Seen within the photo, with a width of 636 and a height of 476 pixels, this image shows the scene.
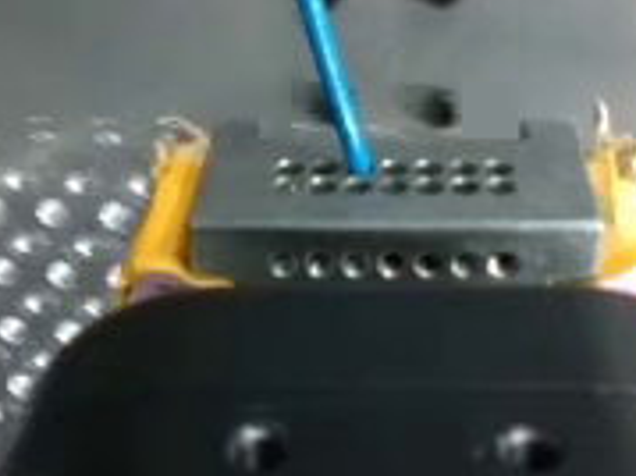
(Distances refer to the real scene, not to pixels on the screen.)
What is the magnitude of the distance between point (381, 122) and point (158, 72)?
0.208ft

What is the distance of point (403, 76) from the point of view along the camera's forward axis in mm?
273

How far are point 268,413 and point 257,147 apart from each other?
5.5cm

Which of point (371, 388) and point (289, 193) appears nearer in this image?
point (371, 388)

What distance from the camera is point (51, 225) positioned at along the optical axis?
0.32m

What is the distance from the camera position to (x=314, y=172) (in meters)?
0.12

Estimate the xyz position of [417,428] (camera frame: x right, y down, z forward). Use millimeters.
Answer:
(7, 13, 73)

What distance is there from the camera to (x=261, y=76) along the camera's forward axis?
0.932 ft

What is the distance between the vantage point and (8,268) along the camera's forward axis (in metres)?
0.33

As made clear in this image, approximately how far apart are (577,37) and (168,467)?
21.0 cm

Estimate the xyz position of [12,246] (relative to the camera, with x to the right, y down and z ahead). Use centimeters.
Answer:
(-9.3, 0.3, 32.8)

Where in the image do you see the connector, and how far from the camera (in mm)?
(392, 225), 111 mm

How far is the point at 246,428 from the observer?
74 mm

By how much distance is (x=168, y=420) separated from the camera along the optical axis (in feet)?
0.25

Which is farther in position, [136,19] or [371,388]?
[136,19]

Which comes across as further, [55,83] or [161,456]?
[55,83]

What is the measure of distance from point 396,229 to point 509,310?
0.093 ft

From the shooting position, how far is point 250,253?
0.11m
